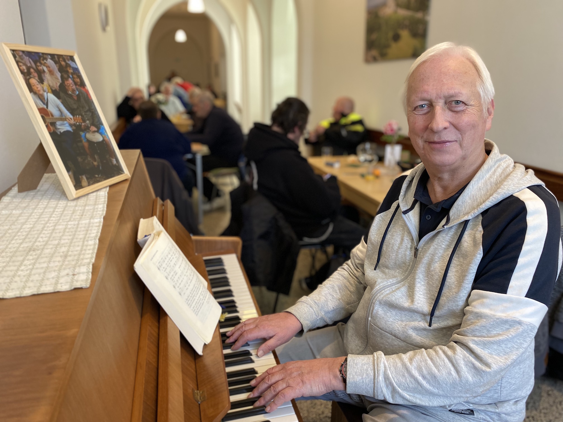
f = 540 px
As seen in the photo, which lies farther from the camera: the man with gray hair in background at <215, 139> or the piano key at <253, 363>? man with gray hair in background
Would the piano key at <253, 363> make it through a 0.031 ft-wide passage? No
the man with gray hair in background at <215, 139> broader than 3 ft No
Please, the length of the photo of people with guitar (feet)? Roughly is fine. 1
